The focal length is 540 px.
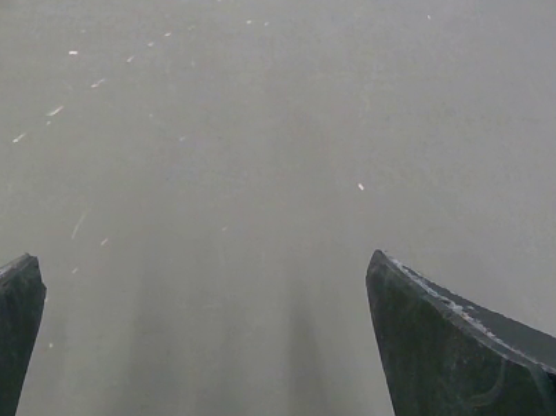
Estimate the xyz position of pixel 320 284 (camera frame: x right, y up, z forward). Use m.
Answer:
(0.017, -0.032, 0.230)

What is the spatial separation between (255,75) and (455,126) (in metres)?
0.104

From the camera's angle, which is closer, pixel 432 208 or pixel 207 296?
pixel 207 296

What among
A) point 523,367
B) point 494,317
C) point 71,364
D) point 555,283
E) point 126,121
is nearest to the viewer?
point 523,367

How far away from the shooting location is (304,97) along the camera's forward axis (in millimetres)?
280

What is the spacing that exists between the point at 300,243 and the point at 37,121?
5.77 inches

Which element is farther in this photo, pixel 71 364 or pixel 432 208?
pixel 432 208

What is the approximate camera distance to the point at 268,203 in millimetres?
248

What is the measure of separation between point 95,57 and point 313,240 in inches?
6.22

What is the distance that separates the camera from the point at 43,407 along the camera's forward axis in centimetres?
19.9

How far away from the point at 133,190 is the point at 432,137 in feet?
0.482

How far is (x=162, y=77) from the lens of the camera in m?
0.282

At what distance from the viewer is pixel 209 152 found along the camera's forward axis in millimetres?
260

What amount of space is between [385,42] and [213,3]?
0.101 meters

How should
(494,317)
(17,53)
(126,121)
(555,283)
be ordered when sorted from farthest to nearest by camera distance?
(17,53), (126,121), (555,283), (494,317)

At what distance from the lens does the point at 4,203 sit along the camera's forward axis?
0.240m

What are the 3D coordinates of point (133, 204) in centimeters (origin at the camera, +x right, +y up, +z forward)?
(-6.7, 0.2, 24.4)

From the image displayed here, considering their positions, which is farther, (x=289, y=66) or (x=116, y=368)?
(x=289, y=66)

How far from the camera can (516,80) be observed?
0.959ft

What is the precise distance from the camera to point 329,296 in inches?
8.97

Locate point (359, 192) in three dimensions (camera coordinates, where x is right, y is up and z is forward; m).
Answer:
(0.037, 0.007, 0.254)

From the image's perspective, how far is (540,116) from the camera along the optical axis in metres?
0.281

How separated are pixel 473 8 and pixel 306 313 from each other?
20.9 cm
